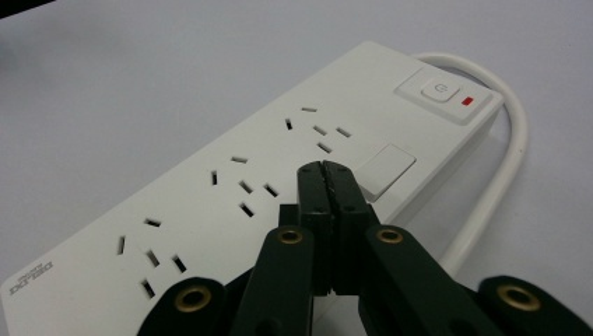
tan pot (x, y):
Not visible.
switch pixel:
<438, 91>
